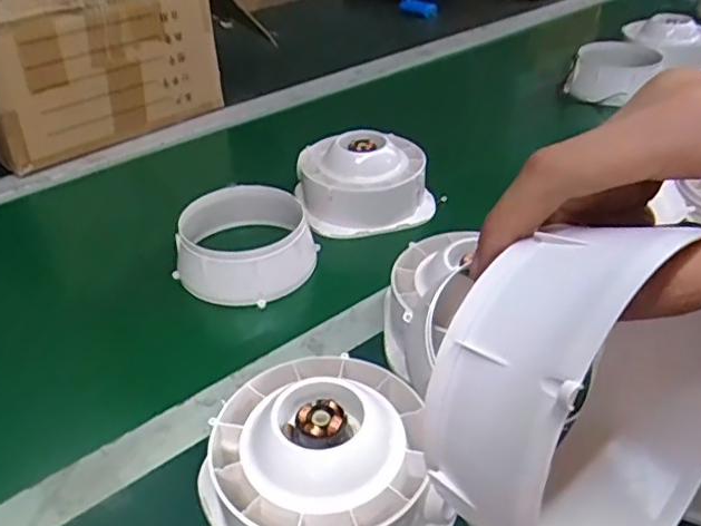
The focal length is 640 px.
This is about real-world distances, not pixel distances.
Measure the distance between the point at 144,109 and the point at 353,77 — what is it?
0.342 m

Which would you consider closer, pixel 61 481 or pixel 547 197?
pixel 547 197

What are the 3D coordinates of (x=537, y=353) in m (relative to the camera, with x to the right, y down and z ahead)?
(0.050, 0.024, 0.172)

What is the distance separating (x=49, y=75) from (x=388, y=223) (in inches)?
15.93

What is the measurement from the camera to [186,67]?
2.649 feet

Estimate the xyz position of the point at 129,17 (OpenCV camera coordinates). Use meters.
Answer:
(-0.253, -0.281, 0.728)

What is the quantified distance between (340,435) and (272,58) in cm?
98.7

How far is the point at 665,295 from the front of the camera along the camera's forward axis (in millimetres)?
190

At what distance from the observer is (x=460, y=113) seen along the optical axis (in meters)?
1.316

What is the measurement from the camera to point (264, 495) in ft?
1.120

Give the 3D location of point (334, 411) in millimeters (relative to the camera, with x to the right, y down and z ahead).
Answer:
(-9, 85, 363)

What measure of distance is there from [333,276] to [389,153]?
0.488 feet

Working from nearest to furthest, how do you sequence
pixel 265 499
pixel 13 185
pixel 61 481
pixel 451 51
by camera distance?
pixel 265 499 < pixel 61 481 < pixel 13 185 < pixel 451 51

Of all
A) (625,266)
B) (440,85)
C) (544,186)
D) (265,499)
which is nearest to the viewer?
(625,266)

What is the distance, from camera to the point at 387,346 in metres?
0.491

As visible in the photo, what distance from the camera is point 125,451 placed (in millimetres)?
420

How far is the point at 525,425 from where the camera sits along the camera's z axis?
173 millimetres

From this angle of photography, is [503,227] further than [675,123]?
Yes

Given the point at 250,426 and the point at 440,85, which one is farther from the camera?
the point at 440,85

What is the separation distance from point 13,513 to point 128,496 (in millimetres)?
69

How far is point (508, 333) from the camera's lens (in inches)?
7.17

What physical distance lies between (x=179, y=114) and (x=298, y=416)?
1.903 feet

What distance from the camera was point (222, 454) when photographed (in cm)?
38.4
